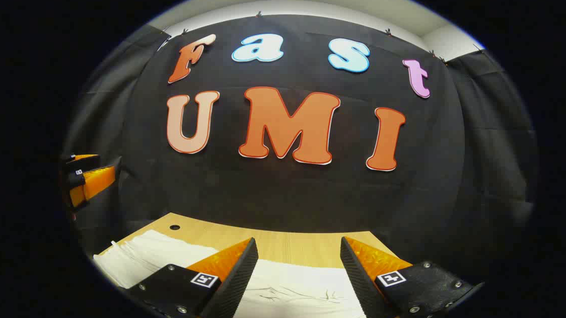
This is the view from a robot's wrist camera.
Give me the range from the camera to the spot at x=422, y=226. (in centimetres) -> around 59.5 centimetres
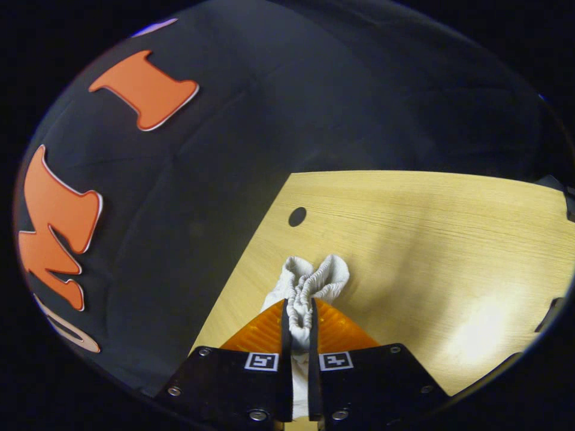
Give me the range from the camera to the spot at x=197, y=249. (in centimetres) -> around 47.3 centimetres
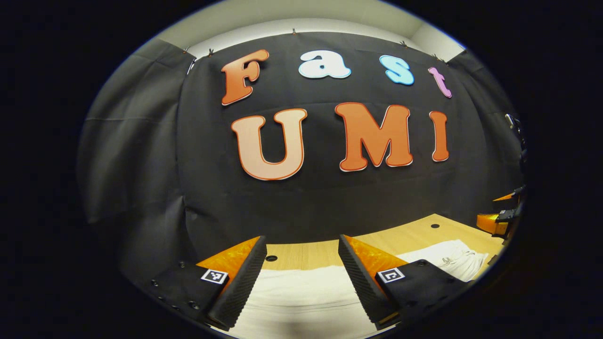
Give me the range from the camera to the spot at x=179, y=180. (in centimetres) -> around 53.7 centimetres
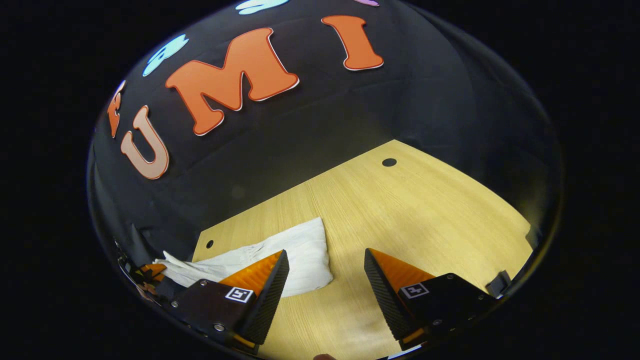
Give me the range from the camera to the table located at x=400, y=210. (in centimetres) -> around 37.6 centimetres
